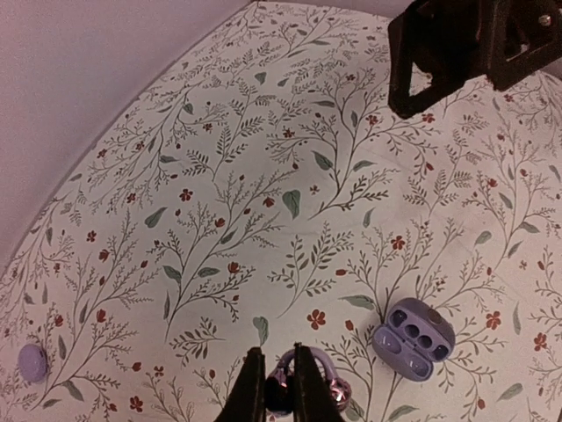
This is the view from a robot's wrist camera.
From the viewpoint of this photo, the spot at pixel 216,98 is 42 centimeters away.
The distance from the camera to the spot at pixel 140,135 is 41 centimeters.
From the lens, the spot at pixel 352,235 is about 28 centimeters away.
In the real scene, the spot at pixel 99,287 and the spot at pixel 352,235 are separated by 29 centimeters, point to point.
